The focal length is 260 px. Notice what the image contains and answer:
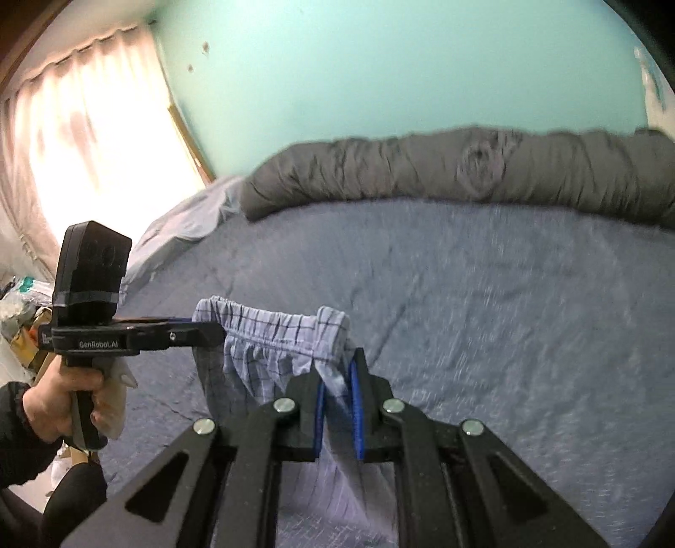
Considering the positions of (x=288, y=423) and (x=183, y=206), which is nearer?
(x=288, y=423)

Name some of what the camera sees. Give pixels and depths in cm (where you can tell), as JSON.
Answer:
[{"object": "curtained window", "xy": [85, 148]}, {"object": "shorts", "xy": [270, 337], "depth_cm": 15.2}]

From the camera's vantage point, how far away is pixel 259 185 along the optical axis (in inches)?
39.58

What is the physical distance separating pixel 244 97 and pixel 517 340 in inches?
67.73

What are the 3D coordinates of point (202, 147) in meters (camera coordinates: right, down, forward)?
(-1.102, -1.157, 1.709)

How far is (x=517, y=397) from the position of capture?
24.2cm

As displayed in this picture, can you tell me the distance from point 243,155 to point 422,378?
1753mm

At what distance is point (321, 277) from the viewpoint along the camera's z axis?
585mm

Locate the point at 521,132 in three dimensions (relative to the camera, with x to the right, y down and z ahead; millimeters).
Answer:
(569, -482, 541)

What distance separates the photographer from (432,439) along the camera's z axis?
61 millimetres

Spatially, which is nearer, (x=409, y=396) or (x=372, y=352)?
(x=409, y=396)

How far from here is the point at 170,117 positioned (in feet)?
4.855

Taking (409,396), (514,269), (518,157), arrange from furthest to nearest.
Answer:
(518,157) → (514,269) → (409,396)

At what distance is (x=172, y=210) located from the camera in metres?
1.466

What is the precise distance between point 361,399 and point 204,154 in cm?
230.4

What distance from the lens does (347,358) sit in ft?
0.369

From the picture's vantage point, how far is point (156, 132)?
1.448 meters

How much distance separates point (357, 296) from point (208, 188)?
1.600 metres
